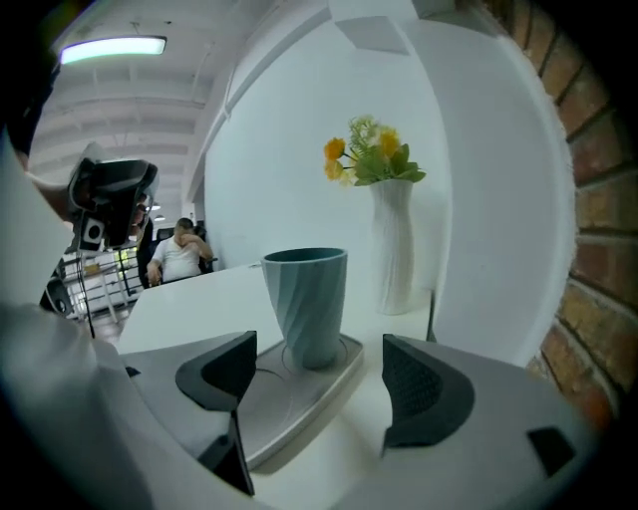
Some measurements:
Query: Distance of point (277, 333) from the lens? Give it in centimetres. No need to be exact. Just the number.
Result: 23
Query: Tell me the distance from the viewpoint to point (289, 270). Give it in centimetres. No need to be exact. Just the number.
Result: 11
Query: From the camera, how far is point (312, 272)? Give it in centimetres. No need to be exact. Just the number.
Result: 11
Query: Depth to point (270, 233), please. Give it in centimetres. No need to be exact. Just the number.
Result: 73
